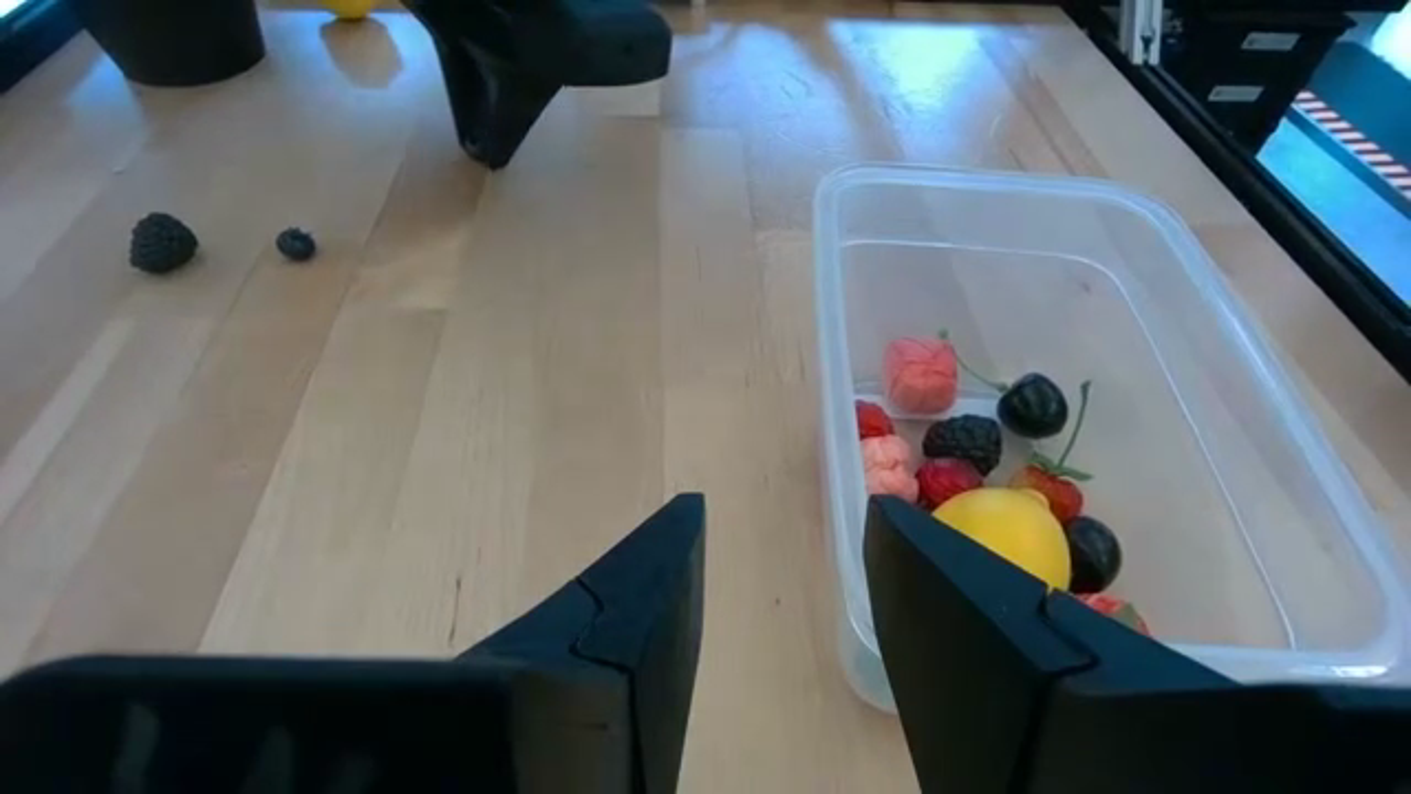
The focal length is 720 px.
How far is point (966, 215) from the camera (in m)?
0.259
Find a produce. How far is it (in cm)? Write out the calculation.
Location: (962, 437)
Edge pixels: (929, 428), (1000, 452)
Apparent span = √((1000 − 929)² + (452 − 428)²) = 75 px
True span ≈ 2.8 cm
Depth = focal length × true span / apparent span = 720 × 2.8 / 75 = 26.9 cm
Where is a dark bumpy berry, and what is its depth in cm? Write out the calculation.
Location: (164, 241)
Edge pixels: (164, 215), (164, 272)
Apparent span = 272 − 215 = 57 px
True span ≈ 2.6 cm
Depth = focal length × true span / apparent span = 720 × 2.6 / 57 = 32.8 cm
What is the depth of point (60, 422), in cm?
27.2
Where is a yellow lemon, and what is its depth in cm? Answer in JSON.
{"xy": [1002, 517], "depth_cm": 22.9}
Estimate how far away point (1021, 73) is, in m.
0.502
